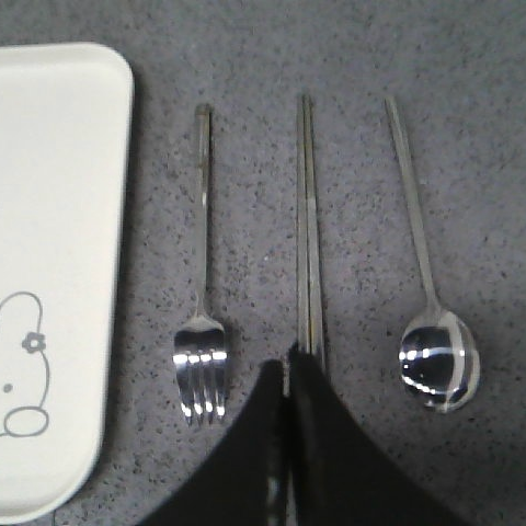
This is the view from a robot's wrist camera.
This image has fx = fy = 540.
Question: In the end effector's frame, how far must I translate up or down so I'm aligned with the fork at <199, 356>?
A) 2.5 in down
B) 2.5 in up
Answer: A

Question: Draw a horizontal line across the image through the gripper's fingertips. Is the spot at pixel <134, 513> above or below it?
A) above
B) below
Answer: B

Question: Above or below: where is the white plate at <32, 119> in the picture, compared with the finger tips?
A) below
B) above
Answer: B

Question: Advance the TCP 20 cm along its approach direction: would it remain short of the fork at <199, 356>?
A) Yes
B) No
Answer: B

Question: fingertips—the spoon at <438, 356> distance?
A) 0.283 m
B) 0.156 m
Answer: B

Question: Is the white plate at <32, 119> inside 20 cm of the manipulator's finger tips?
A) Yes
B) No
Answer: B

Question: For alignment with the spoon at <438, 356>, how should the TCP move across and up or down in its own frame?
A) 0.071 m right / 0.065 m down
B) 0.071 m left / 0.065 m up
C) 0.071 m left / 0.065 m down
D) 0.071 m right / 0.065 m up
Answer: A

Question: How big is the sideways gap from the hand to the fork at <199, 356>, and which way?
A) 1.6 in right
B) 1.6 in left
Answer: B

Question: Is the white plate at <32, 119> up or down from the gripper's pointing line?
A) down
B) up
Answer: B

